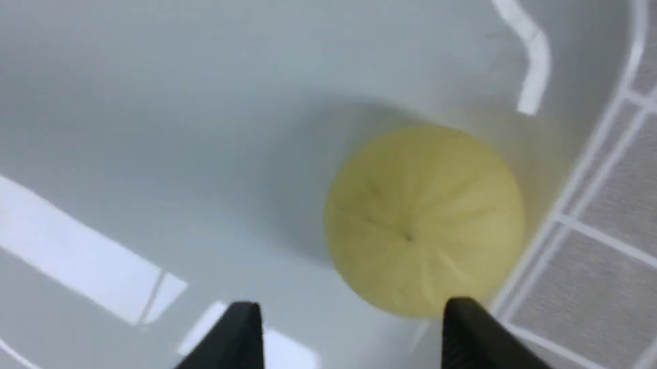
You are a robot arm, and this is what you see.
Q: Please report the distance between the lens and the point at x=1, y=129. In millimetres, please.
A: The point at x=1, y=129 sits about 204 mm away.
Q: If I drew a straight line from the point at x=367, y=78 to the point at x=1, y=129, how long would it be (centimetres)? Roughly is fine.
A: Estimated: 12 cm.
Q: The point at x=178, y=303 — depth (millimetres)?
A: 213 mm from the camera.
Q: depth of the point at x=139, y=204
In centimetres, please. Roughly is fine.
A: Close to 20 cm.
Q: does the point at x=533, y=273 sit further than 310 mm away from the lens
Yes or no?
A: No
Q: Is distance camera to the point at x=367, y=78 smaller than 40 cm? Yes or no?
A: Yes
